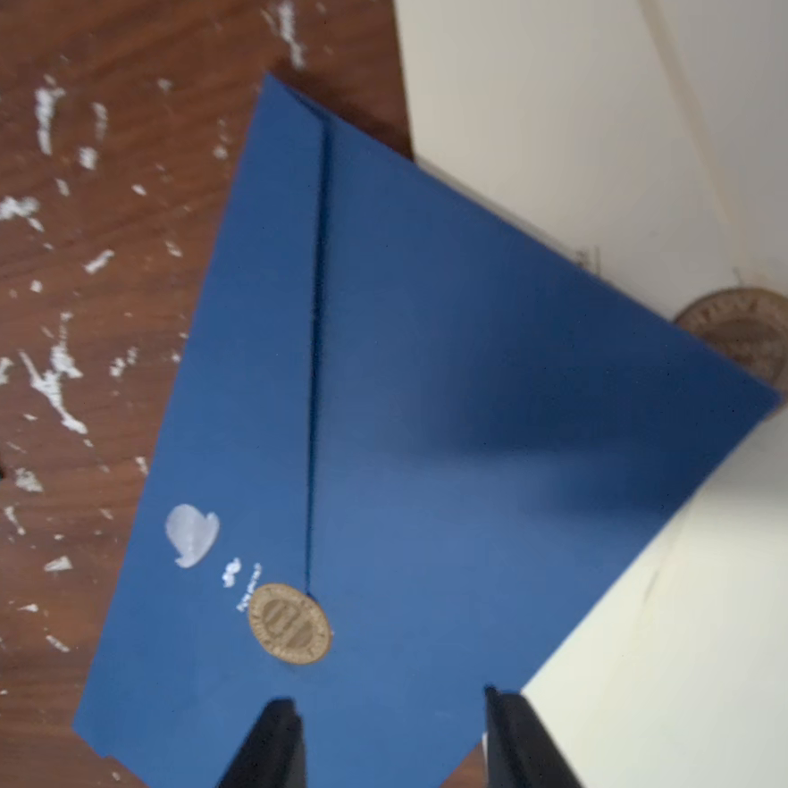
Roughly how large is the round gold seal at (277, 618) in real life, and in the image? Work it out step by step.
Actual span: about 2.5 cm
Opposite edges: (248, 600), (329, 649)
Span in pixels = sqrt((329 - 248)^2 + (649 - 600)^2) = 95 px
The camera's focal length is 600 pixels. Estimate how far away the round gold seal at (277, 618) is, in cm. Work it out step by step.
Distance from the camera = focal length * actual span / span in pixels = 600 * 2.5 / 95 = 15.8 cm
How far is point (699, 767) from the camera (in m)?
0.134
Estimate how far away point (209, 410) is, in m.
0.158
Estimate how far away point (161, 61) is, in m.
0.140
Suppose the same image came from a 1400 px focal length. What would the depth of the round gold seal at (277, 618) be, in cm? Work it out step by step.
Distance from the camera = focal length * actual span / span in pixels = 1400 * 2.5 / 95 = 36.8 cm
